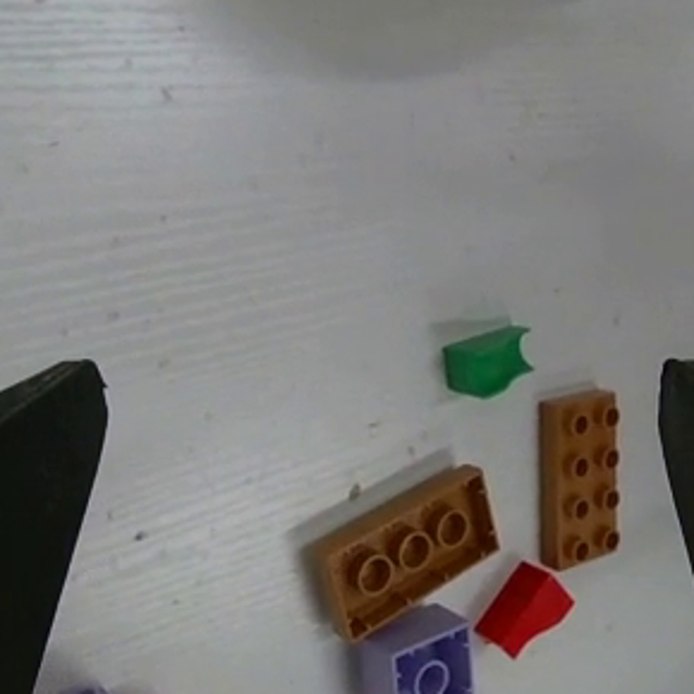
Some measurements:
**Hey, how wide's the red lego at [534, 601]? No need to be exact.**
2 centimetres

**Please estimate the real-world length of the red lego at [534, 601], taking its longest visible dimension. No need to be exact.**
3 centimetres

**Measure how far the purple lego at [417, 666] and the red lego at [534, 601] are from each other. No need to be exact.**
6 centimetres

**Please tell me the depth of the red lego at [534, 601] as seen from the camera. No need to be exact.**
33 centimetres

